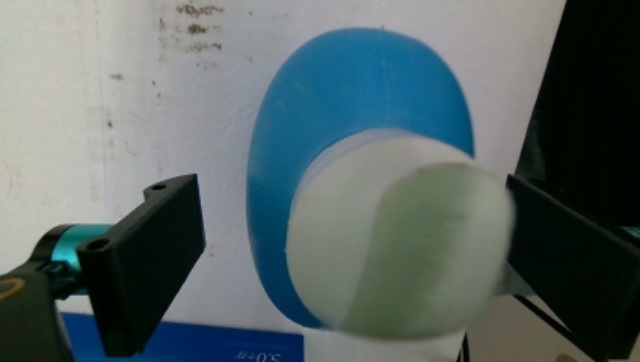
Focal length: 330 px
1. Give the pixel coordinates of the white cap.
[396, 239]
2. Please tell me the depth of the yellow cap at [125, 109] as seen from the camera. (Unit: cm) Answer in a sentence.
I'd need a view that shows the yellow cap, and this one doesn't.
